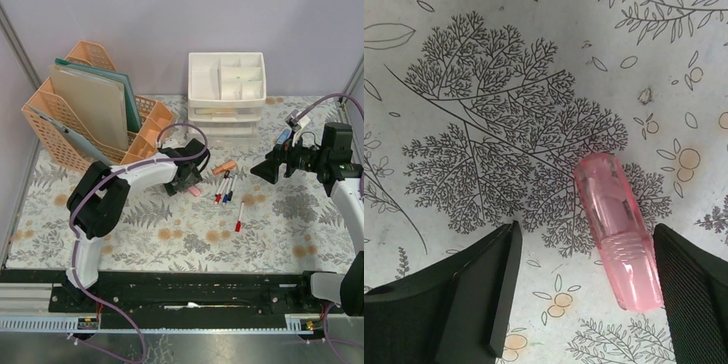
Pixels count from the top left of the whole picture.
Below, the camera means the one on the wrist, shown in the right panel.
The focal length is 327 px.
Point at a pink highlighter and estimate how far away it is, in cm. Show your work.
Location: (617, 227)
Edge pixels: (595, 242), (644, 224)
Size in the image = sqrt((644 - 595)^2 + (242 - 224)^2) = 52 px
Actual size ≈ 2.5 cm
Depth = focal length * actual size / size in the image = 327 * 2.5 / 52 = 15.7 cm
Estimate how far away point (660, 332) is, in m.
0.189
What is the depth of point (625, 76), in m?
0.135
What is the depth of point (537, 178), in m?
0.145
